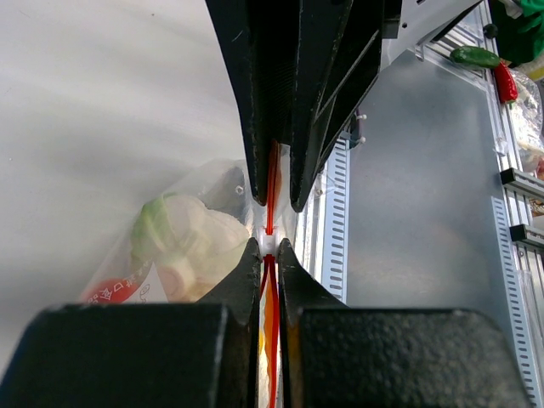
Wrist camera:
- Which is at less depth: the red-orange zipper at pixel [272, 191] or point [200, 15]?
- the red-orange zipper at pixel [272, 191]
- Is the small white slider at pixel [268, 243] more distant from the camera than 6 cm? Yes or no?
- yes
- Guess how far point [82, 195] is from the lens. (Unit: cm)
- ~34 cm
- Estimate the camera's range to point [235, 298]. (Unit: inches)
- ~3 in
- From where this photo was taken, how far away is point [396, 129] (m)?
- ~0.59 m
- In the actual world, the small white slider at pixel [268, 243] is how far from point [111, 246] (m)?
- ~0.26 m
